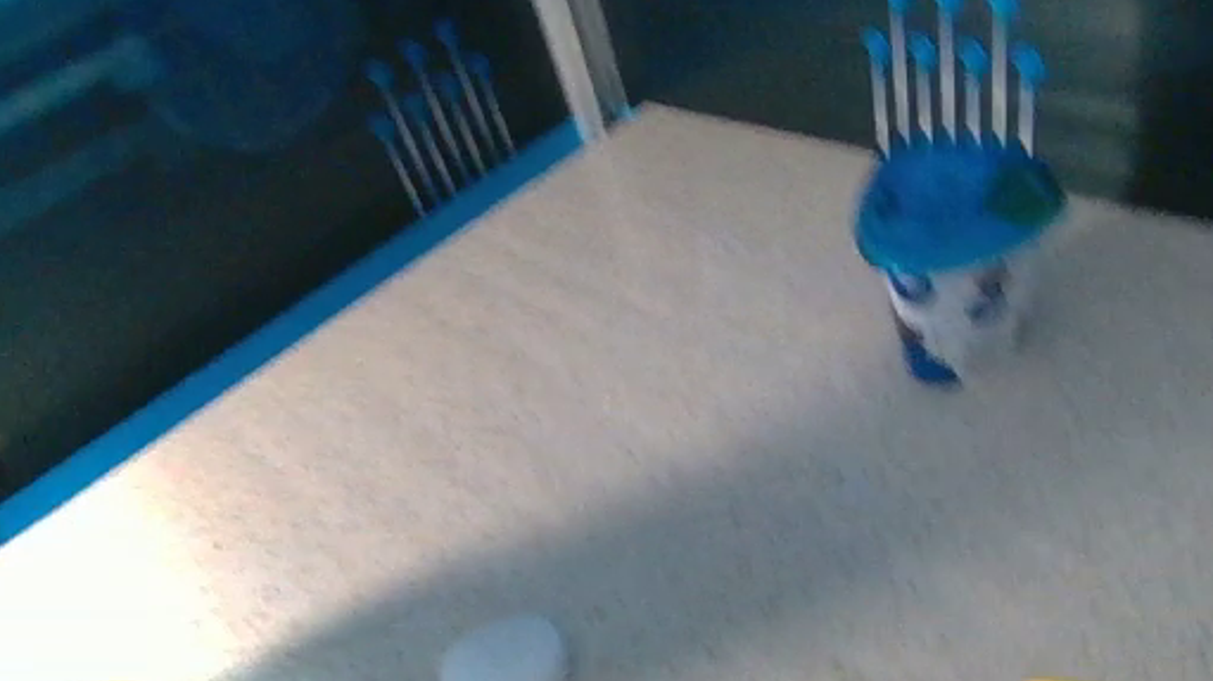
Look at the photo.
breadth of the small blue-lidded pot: 9.3 cm.
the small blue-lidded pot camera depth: 44.5 cm.
